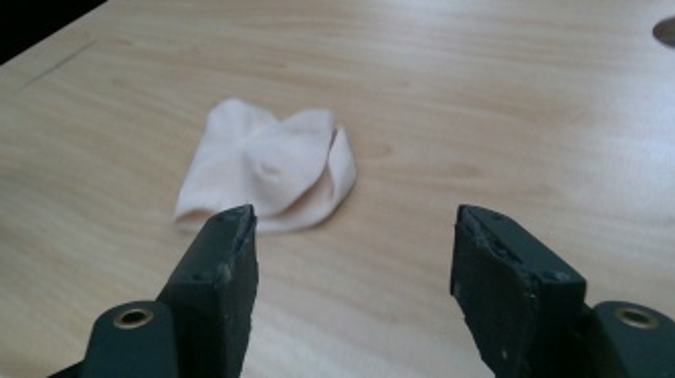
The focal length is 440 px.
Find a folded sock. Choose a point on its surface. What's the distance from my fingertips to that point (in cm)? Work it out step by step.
Where the fingertips would meet: at (355, 241), depth ~ 11.2 cm
Folded sock: at (271, 176), depth ~ 21.8 cm
Forward = object depth - fingertip depth = 21.8 - 11.2 = 10.6 cm
Right of the fingertips ~ -3.3 cm
Down from the fingertips ~ -2.6 cm
Total distance = sqrt(forward**2 + right**2 + down**2) = sqrt(10.6**2 + (-3.3)**2 + (-2.6)**2) = 11.4 cm
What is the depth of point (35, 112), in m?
0.36
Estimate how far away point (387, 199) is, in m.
0.22
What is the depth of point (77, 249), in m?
0.24
